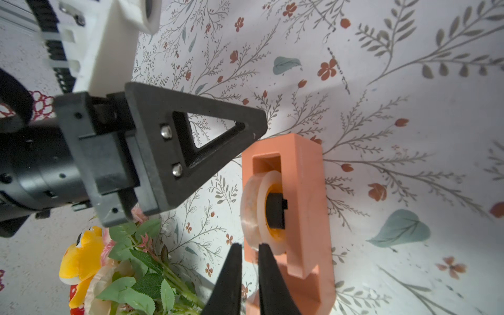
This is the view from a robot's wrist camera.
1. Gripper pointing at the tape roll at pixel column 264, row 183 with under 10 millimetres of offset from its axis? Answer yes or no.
No
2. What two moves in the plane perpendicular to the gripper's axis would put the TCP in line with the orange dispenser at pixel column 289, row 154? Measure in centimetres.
2.3 to the right, 4.0 up
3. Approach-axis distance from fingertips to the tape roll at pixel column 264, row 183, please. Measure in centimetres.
2.7
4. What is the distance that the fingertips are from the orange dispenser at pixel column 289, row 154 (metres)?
0.057
